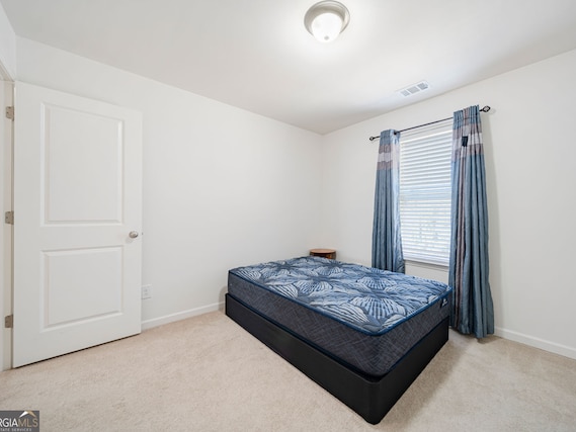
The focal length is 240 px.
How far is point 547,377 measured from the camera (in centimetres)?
158

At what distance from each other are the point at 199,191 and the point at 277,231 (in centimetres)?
120

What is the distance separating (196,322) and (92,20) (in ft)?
8.53

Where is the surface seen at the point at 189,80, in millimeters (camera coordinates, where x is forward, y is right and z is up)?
(2426, -956, 1336)

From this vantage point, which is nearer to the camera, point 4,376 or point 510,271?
point 4,376

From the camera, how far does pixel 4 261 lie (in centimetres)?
177

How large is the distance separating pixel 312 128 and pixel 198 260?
2488 millimetres

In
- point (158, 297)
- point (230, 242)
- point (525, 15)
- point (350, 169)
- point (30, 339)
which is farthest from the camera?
point (350, 169)

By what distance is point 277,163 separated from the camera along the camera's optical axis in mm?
3420

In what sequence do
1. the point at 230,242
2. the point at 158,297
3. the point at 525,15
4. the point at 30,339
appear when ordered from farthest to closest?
the point at 230,242 > the point at 158,297 > the point at 30,339 > the point at 525,15

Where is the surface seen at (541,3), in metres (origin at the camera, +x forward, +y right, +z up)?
(1.41, 1.55, 1.30)

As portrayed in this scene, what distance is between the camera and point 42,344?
1864mm

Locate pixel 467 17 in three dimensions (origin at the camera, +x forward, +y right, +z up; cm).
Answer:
(154, 119, 131)

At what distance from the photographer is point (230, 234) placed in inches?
117

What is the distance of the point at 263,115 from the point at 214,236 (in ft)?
5.60

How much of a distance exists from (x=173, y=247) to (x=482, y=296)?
9.82 feet

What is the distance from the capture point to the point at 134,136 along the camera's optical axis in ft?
7.32

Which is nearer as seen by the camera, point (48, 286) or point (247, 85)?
point (48, 286)

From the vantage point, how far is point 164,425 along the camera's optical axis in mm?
1302

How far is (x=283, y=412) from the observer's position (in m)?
1.37

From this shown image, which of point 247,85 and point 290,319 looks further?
point 247,85

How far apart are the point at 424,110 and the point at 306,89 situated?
1.37 metres

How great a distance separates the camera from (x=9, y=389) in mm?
1579
